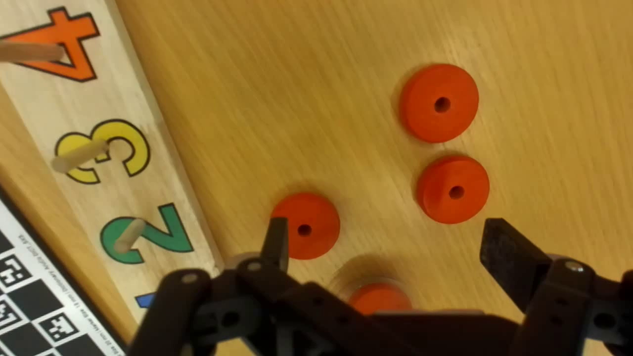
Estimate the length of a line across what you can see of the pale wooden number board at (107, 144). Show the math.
True size ~ 4.8 cm
Edge pixels: (52, 168), (164, 121)
Apparent size = sqrt((164 - 52)**2 + (168 - 121)**2) = 121 px
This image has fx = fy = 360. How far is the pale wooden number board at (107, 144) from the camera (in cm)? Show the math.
Distance = focal length * true size / apparent size = 360 * 4.8 / 121 = 14.3 cm
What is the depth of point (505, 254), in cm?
14.1
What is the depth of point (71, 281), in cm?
19.4
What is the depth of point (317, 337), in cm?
8.2
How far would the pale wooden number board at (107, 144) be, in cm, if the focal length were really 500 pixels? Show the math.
Distance = focal length * true size / apparent size = 500 * 4.8 / 121 = 19.8 cm
